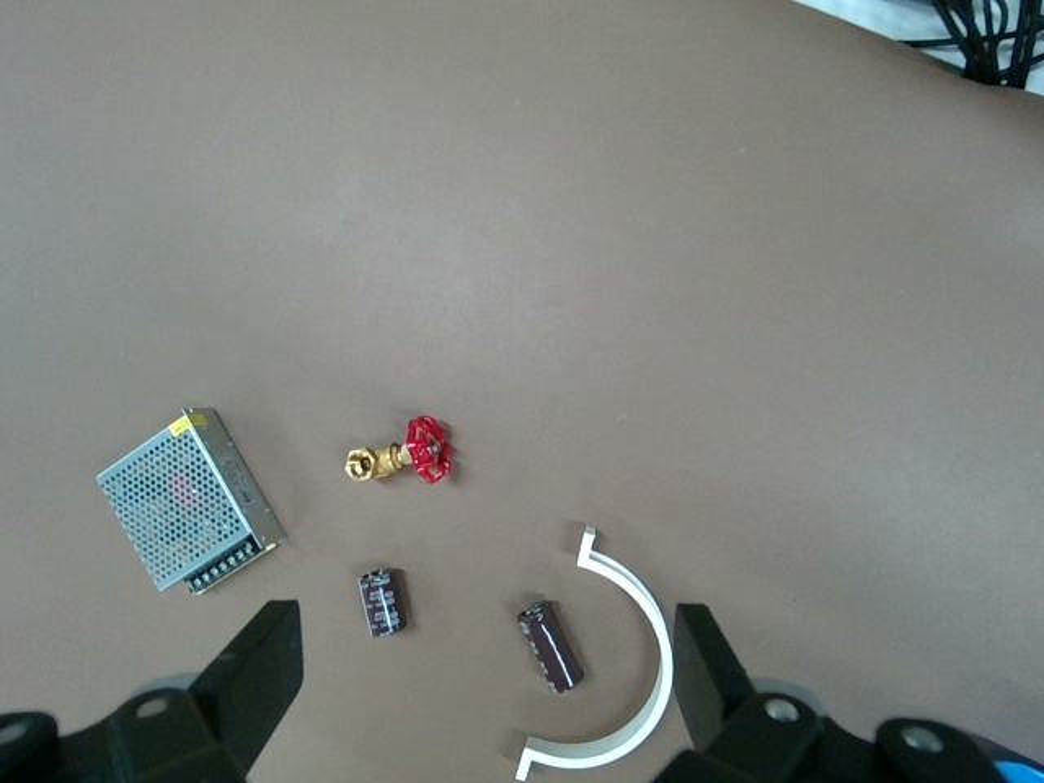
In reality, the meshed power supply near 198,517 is 11 cm wide.
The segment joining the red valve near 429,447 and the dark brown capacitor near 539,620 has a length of 15 cm.
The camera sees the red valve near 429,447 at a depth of 47 cm.
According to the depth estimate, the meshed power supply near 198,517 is 50 cm from the camera.
